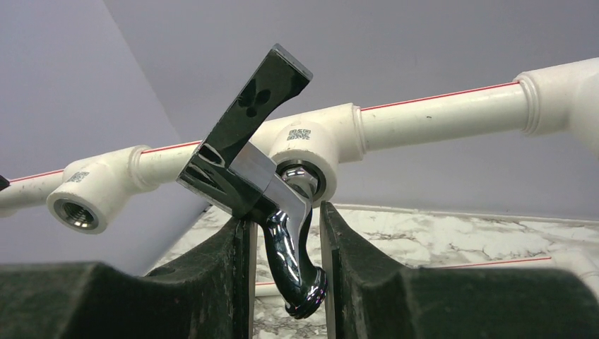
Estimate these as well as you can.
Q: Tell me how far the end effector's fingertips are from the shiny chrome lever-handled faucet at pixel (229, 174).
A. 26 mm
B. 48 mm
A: B
